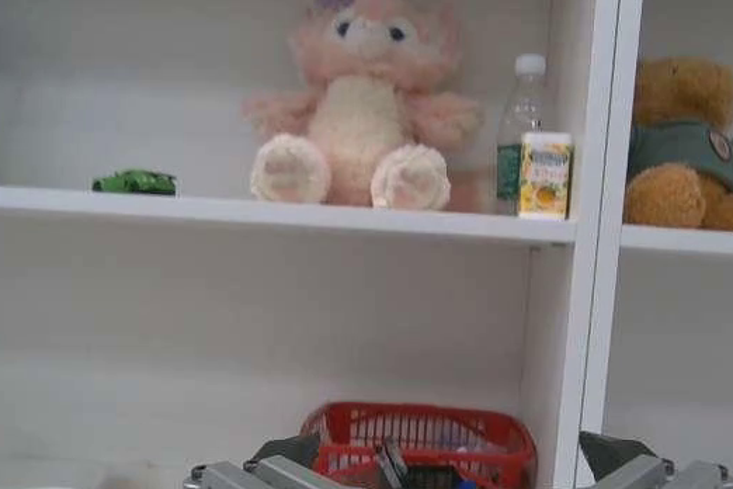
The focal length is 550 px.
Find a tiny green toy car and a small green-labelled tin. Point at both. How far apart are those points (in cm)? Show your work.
Tiny green toy car: at (135, 181), depth: about 48.6 cm
Small green-labelled tin: at (546, 176), depth: about 49.0 cm
Difference across the image: about 36.8 cm
Depth difference = 49.0 - 48.6 = 0.4 cm
Distance = sqrt(difference across the image^2 + depth difference^2) = sqrt(36.8^2 + 0.4^2) = 36.8 cm
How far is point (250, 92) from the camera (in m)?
0.694
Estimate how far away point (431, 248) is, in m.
0.708
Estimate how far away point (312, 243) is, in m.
0.711
